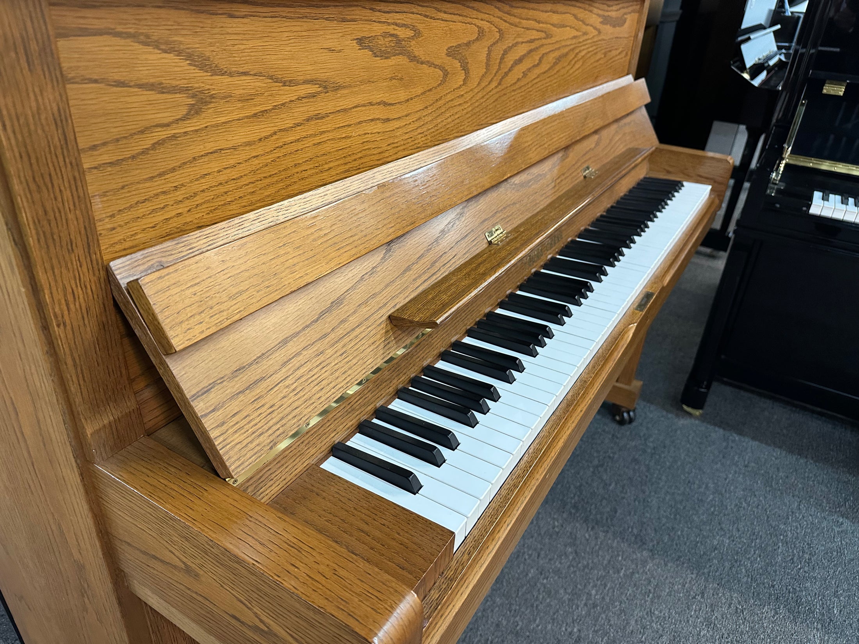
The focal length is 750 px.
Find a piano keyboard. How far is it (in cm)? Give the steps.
Pixel: (514, 367)
Edges: (387, 497), (689, 185)
Apparent span = sqrt((689 - 387)^2 + (497 - 185)^2) = 434 px
Actual span ≈ 79.0 cm
Distance = focal length * actual span / apparent span = 750 * 79.0 / 434 = 136.5 cm
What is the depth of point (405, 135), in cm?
135.3
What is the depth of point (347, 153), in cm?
123.0
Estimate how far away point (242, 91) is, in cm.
102.9
